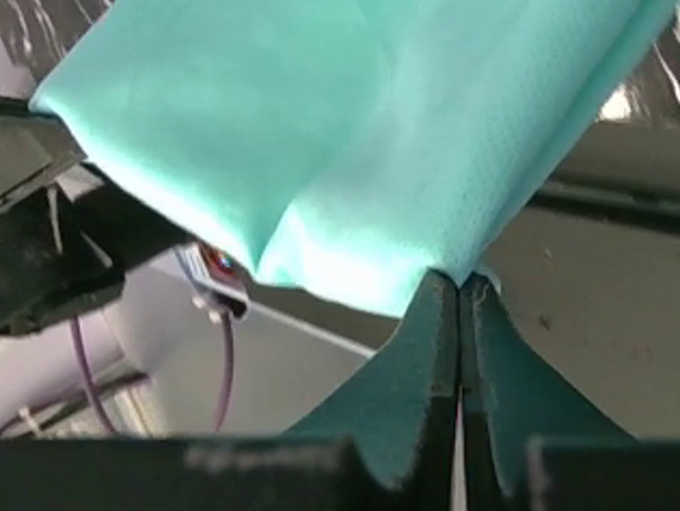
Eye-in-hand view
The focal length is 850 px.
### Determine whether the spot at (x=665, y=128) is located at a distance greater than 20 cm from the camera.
Yes.

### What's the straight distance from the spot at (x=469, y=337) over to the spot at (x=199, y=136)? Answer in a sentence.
The distance of the spot at (x=469, y=337) from the spot at (x=199, y=136) is about 16.1 cm.

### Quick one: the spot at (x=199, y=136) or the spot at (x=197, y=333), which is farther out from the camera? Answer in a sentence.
Of the pair the spot at (x=197, y=333) and the spot at (x=199, y=136), the one farther out is the spot at (x=197, y=333).

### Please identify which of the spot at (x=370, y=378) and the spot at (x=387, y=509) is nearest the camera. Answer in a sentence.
Checking the spot at (x=370, y=378) against the spot at (x=387, y=509), the one with less depth is the spot at (x=387, y=509).

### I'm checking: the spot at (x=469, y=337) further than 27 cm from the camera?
No.

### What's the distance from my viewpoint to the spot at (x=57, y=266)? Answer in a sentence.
The range from the camera to the spot at (x=57, y=266) is 53.1 cm.

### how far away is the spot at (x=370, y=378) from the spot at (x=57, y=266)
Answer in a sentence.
The direct distance between the spot at (x=57, y=266) and the spot at (x=370, y=378) works out to 46.3 cm.

